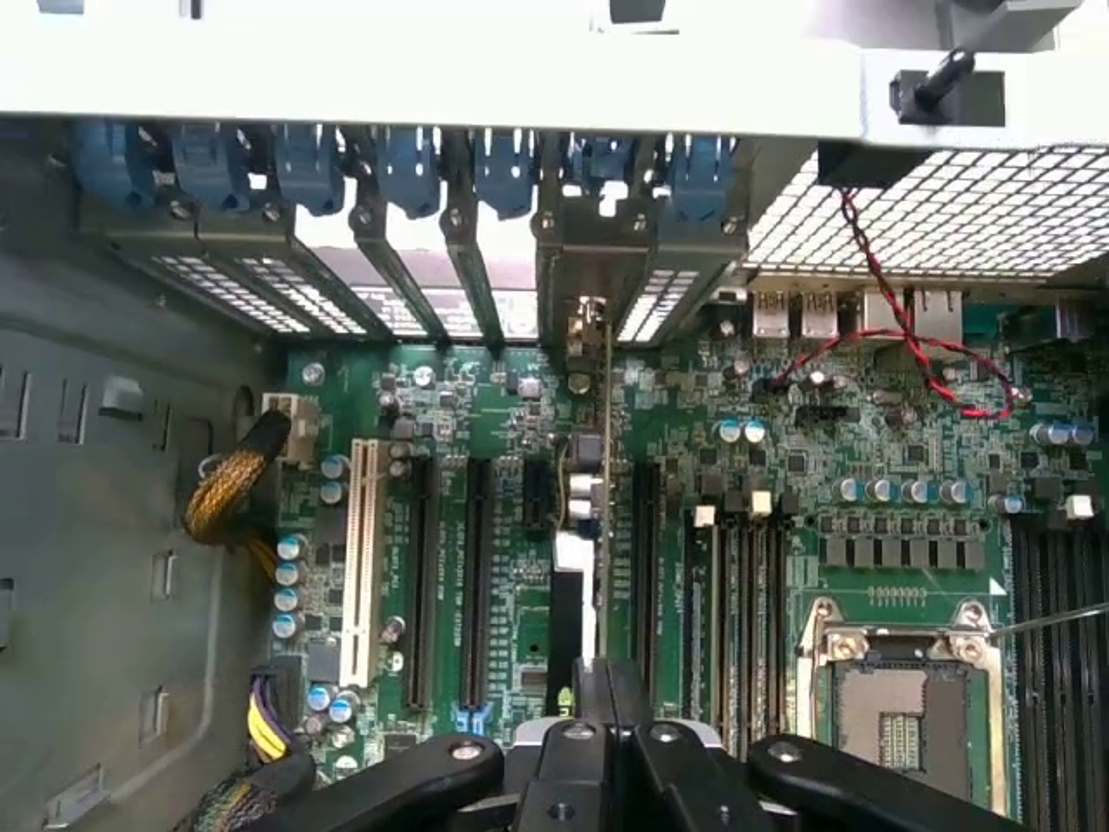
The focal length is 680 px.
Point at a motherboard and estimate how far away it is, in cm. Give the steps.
Pixel: (799, 538)
Opposite edges: (281, 534), (1019, 562)
Apparent span = sqrt((1019 - 281)^2 + (562 - 534)^2) = 739 px
Real span ≈ 27.6 cm
Distance from the camera = focal length * real span / apparent span = 680 * 27.6 / 739 = 25.4 cm
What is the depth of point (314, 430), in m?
0.246
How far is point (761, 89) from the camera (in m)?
0.111
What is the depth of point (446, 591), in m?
0.251
